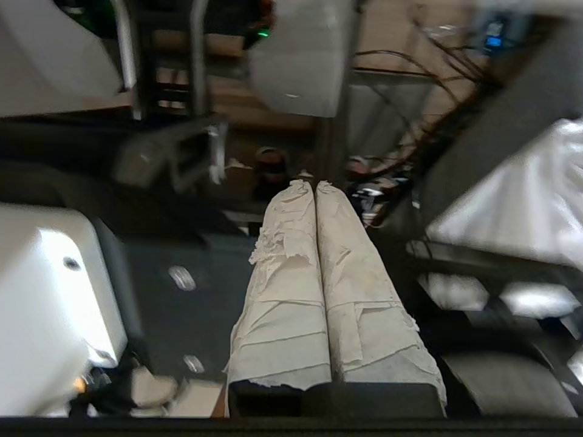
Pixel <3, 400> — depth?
Approx. 209 mm
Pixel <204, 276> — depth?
Approx. 234 mm
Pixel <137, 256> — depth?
Approx. 230 mm
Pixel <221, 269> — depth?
Approx. 229 mm
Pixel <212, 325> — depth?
Approx. 262 mm
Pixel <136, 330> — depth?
Approx. 274 mm
